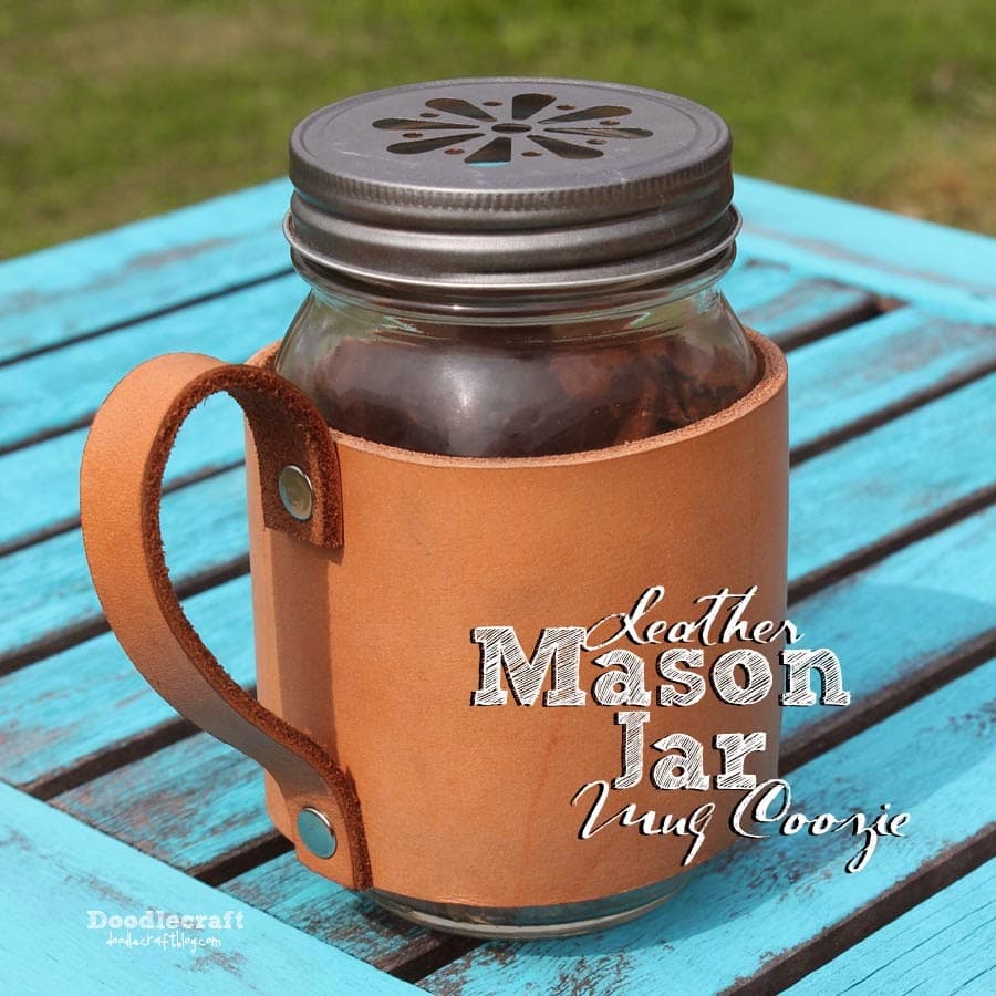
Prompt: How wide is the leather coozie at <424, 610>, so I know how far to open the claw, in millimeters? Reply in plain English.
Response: Measured across, the leather coozie at <424, 610> comes to 72 millimetres.

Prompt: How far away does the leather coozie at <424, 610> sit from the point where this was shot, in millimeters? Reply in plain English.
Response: The estimated depth of the leather coozie at <424, 610> from the camera is 443 millimetres.

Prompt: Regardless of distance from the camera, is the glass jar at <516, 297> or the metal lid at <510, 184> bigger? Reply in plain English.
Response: Physically, out of the metal lid at <510, 184> and the glass jar at <516, 297>, the larger is the glass jar.

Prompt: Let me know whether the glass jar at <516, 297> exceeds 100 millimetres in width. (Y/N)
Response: N.

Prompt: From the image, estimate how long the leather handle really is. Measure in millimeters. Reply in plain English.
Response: At its longest, the leather handle measures roughly 84 millimetres.

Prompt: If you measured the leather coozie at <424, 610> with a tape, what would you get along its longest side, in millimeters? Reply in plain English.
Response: The true length of the leather coozie at <424, 610>, not its pixel size, is 115 millimetres.

